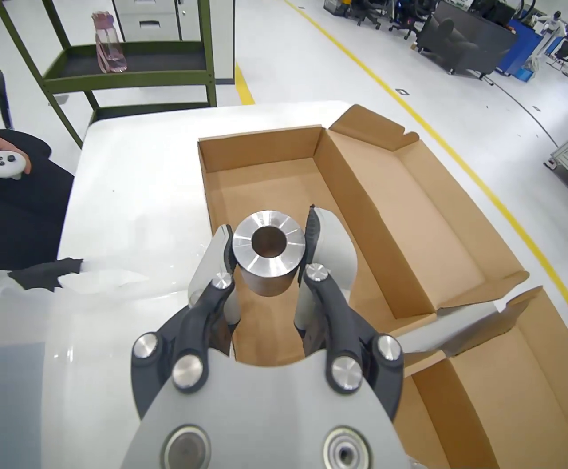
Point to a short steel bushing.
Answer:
(268, 252)

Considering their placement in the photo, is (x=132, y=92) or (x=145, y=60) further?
(x=132, y=92)

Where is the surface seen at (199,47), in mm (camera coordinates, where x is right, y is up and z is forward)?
(-374, 877, 997)

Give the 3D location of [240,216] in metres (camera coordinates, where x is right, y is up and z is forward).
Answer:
(-0.055, 0.015, 0.328)

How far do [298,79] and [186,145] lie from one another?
5.896 ft

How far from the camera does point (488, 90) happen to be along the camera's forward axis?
7.141 feet

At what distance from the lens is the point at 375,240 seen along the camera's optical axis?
284 millimetres

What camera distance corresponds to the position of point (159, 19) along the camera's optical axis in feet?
4.079

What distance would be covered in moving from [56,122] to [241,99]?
1.228 meters

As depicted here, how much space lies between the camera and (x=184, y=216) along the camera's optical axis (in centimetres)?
32.6

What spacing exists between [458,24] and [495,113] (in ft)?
3.549

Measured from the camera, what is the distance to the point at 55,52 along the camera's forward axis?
172.1cm

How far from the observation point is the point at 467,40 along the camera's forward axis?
1.972m

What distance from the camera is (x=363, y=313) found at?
0.884 ft

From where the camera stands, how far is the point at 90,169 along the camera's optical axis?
359 mm

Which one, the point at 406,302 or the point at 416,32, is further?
the point at 416,32

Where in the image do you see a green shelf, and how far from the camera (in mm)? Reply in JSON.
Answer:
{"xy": [132, 66], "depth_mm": 882}

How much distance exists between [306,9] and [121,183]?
13.685ft

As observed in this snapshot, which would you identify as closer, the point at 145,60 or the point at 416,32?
the point at 145,60
